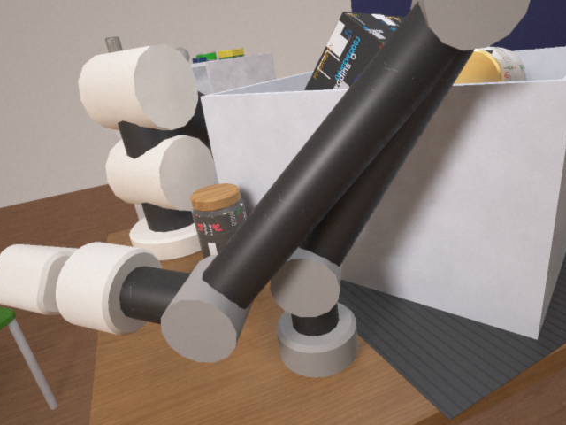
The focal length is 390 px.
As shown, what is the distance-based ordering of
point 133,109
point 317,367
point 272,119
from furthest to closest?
point 133,109 → point 272,119 → point 317,367

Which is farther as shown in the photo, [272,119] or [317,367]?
[272,119]

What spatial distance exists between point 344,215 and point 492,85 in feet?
0.486

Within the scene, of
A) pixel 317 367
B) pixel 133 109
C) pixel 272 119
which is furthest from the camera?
pixel 133 109

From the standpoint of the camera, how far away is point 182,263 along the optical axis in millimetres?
568

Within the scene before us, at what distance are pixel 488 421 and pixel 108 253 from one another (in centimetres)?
140.7

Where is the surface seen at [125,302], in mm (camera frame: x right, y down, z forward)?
(-122, 69, 306)

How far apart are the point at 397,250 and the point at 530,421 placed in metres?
1.253

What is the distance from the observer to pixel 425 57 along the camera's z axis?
0.749 ft

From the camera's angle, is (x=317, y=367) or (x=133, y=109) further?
(x=133, y=109)

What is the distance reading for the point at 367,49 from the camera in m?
0.398

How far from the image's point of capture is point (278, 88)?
23.87 inches

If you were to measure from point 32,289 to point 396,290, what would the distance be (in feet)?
1.111

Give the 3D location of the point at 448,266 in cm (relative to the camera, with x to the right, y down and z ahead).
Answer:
(15.9, 5.2, 37.2)

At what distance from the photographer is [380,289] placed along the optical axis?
1.436 feet

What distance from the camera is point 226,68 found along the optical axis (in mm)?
1512

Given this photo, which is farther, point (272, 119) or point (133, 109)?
point (133, 109)

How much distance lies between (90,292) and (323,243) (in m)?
0.180

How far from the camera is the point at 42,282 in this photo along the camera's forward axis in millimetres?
305

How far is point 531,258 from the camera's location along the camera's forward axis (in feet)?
1.047

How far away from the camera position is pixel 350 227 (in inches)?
11.47

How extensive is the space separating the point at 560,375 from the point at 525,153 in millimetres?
1494

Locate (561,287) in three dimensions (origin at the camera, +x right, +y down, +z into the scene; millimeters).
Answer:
(290, 78, 402)
